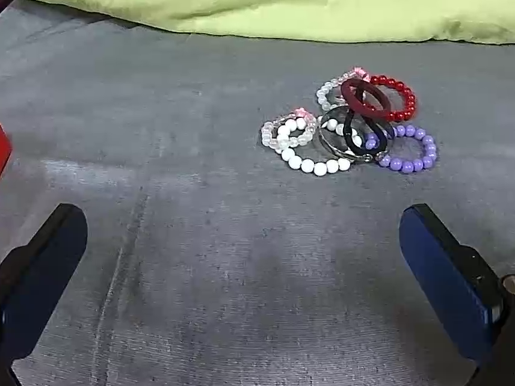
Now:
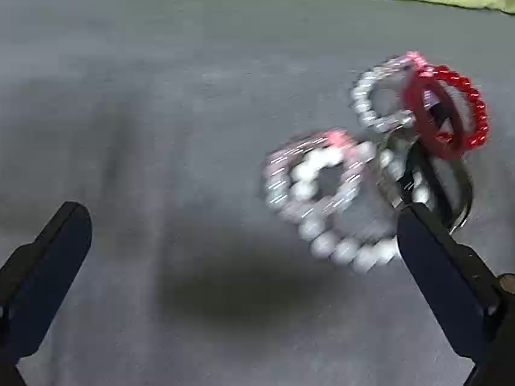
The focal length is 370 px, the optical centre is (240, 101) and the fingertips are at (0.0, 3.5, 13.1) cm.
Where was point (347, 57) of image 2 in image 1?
[313, 74]
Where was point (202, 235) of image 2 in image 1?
[224, 161]
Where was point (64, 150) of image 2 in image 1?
[140, 128]
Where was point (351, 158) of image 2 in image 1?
[310, 122]
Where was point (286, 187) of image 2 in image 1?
[273, 137]
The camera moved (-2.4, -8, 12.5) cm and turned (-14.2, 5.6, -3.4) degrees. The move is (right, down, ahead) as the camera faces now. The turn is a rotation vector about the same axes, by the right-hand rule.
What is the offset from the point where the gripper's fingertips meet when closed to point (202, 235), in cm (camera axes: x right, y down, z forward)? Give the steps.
Same point in image 1: (224, 161)
Lens distortion: small
Without the rotation = (224, 161) rotated by (14.2, -5.6, 3.4) degrees = (187, 67)
Disparity in y = 67 − 235 = -168 px
Pixels from centre = 67 − 101 = -34 px
Depth = (focal length × move down − pixels from centre × move ahead) ÷ disparity = (370 × (-8) − (-34) × 12.5) ÷ (-168) = (-2960 − (-425)) ÷ (-168) = -2535 ÷ (-168) = 15.1 cm
Right of the camera ≈ -1.6 cm
Down from the camera ≈ 5.8 cm
Offset = (right, down, depth) − fingertips = (-1.6, 5.8, 15.1) − (0.0, 3.5, 13.1) = (-1.6, 2.3, 2.0) cm
Would closing now pinch that exact spot? no
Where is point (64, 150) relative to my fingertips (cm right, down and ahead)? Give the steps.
Same point in image 1: (140, 128)
Lens distortion: large, but it mostly cancels out here
Without the rotation = (140, 128) rotated by (14.2, -5.6, 3.4) degrees = (99, 27)
Disparity in y = 27 − 150 = -123 px
Pixels from centre = 27 − 101 = -74 px
Depth = (focal length × move down − pixels from centre × move ahead) ÷ disparity = (370 × (-8) − (-74) × 12.5) ÷ (-123) = (-2960 − (-925)) ÷ (-123) = -2035 ÷ (-123) = 16.5 cm
Right of the camera ≈ -8.5 cm
Down from the camera ≈ 2.4 cm
Offset = (right, down, depth) − fingertips = (-8.5, 2.4, 16.5) − (0.0, 3.5, 13.1) = (-8.5, -1.1, 3.4) cm
Would closing now pinch that exact spot? no
